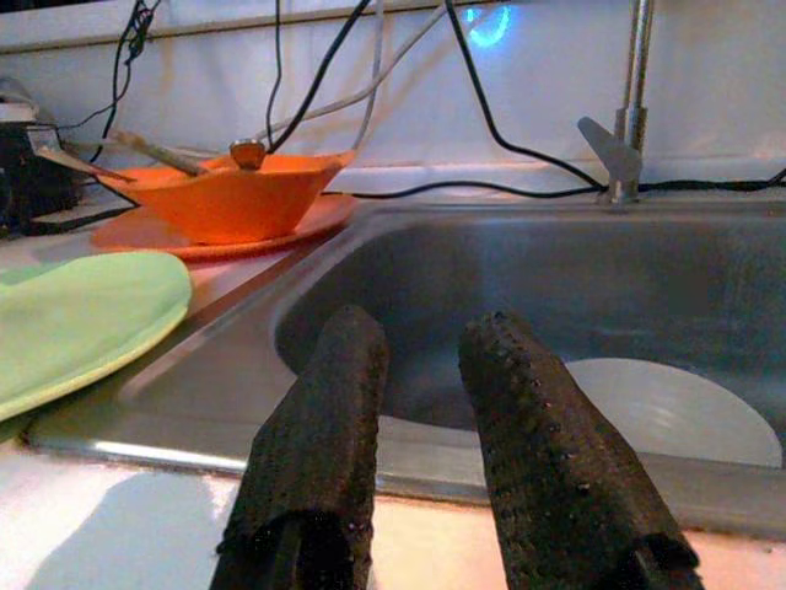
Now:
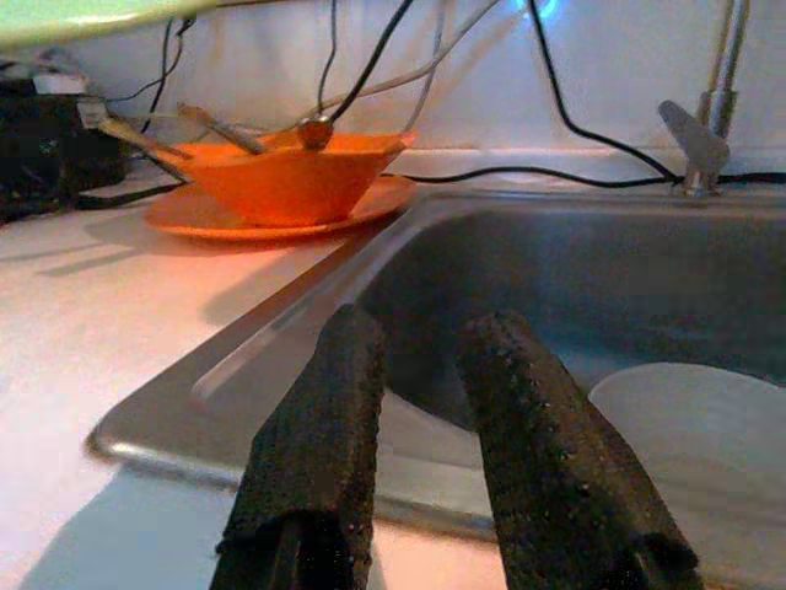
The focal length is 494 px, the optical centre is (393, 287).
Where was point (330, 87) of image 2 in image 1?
[278, 111]
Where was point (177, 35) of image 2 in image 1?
[125, 63]
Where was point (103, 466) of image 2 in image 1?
[33, 457]
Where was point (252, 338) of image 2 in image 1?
[186, 343]
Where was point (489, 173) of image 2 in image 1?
[430, 189]
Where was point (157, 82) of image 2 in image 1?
[108, 109]
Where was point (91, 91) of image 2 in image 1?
[41, 119]
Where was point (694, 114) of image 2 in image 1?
[611, 129]
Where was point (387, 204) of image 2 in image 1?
[330, 220]
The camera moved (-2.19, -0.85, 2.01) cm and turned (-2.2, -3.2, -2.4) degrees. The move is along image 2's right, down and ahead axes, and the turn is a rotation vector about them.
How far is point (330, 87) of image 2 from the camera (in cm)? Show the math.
In image 1: (278, 111)
Lens distortion: small
With the camera's turn undone = (278, 111) rotated by (2.2, 3.2, 2.4) degrees = (313, 87)
Shift in x = 313 - 330 = -17 px
Pixels from centre = 313 - 393 = -80 px
Depth = (focal length × move right - pixels from centre × move ahead) / shift = (494 × (-2.19) - (-80) × 2.01) / (-17) = (-1081.86 - (-160.8)) / (-17) = -921.06 / (-17) = 54.2 cm
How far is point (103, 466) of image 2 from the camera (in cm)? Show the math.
In image 1: (33, 457)
Lens distortion: small
With the camera's turn undone = (33, 457) rotated by (2.2, 3.2, 2.4) degrees = (71, 416)
Shift in y = 416 - 466 = -50 px
Pixels from centre = 416 - 287 = 129 px
Depth = (focal length × move down - pixels from centre × move ahead) / shift = (494 × (-0.85) - 129 × 2.01) / (-50) = (-419.9 - 259.29) / (-50) = -679.19 / (-50) = 13.6 cm
